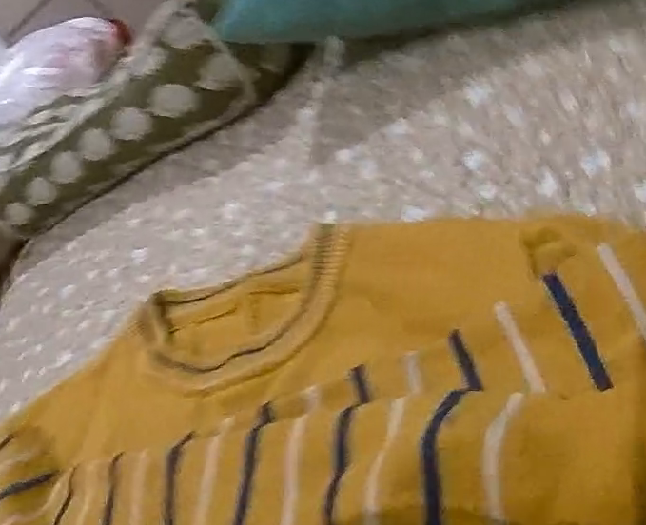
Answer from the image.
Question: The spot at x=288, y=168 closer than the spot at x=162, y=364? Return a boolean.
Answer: false

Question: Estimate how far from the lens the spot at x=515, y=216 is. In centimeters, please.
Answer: 24.9 cm

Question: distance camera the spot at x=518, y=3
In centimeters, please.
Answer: 35.7 cm

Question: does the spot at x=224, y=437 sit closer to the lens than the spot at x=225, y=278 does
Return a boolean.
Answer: true

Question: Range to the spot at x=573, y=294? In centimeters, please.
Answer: 18.0 cm

